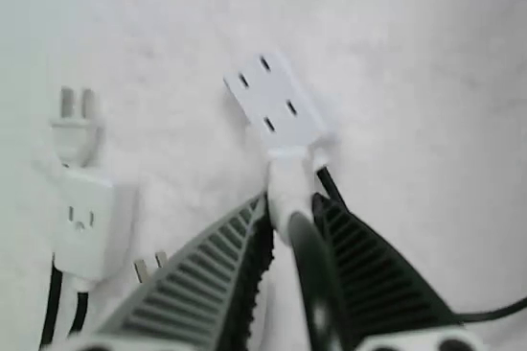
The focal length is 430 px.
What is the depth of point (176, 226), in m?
0.214
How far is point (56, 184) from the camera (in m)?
0.235
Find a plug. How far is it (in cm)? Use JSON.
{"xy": [92, 240], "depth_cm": 21.1}
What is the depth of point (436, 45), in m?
0.181
